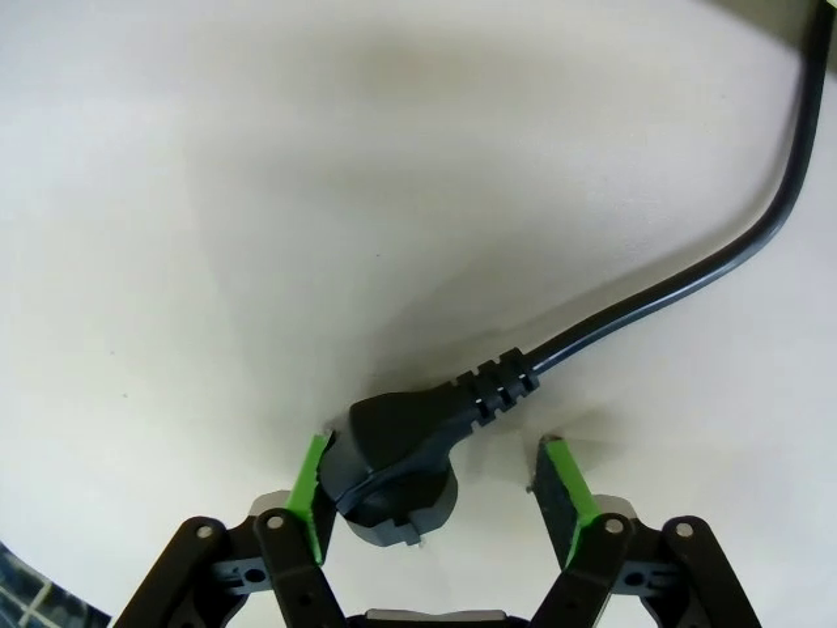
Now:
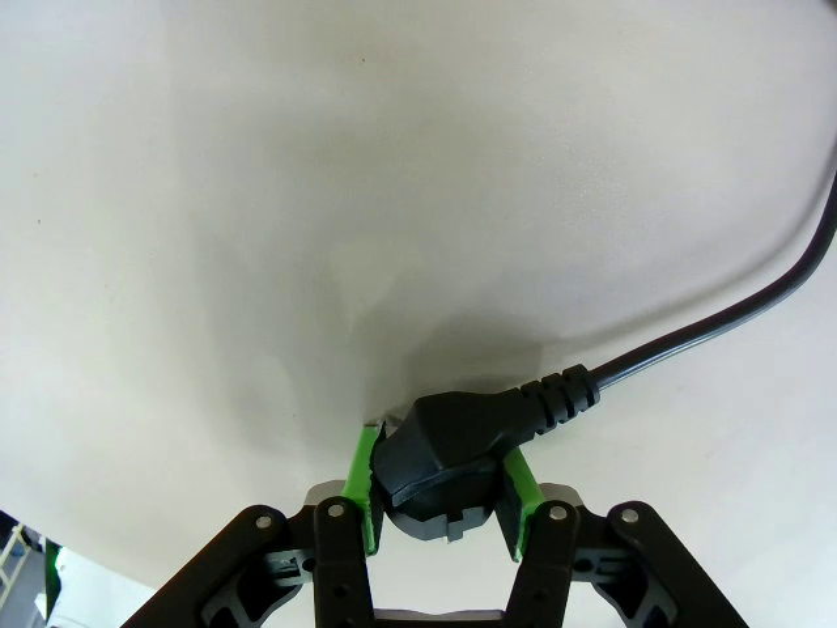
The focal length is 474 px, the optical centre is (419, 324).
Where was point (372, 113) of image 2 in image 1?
[395, 302]
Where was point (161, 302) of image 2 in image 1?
[245, 461]
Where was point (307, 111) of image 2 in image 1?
[341, 307]
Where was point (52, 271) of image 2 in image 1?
[144, 435]
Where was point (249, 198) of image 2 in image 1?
[305, 379]
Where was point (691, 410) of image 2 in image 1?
[731, 494]
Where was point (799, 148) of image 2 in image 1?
[805, 235]
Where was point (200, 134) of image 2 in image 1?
[254, 330]
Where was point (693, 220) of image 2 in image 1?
[705, 336]
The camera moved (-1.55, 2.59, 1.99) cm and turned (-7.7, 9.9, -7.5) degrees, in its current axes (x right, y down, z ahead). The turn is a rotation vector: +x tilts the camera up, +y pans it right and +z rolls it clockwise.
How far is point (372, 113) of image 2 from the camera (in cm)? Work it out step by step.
Same point in image 1: (395, 302)
Lens distortion: too large to triangulate
Depth by eye ≈ 10.9 cm
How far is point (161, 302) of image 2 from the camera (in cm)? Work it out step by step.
Same point in image 1: (245, 461)
Lens distortion: too large to triangulate
Depth by eye ≈ 13.5 cm
